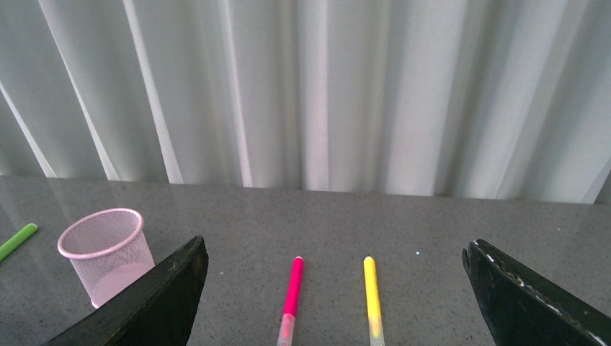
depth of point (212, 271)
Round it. about 0.46 meters
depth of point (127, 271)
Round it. about 0.37 meters
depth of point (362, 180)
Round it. about 0.64 meters
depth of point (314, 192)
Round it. about 0.65 meters
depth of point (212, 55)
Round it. about 0.56 meters
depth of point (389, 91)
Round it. about 0.55 meters
